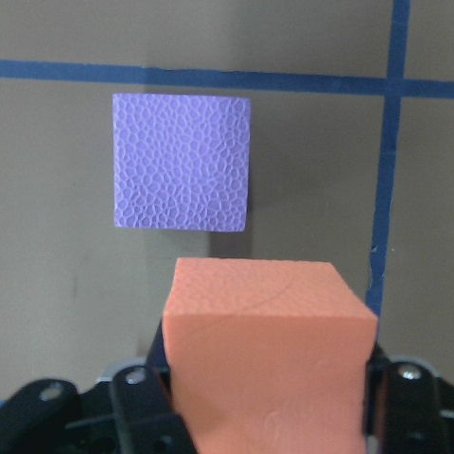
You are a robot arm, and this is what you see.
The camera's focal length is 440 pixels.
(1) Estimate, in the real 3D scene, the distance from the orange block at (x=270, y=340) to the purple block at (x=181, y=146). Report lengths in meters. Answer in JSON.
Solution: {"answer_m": 0.101}
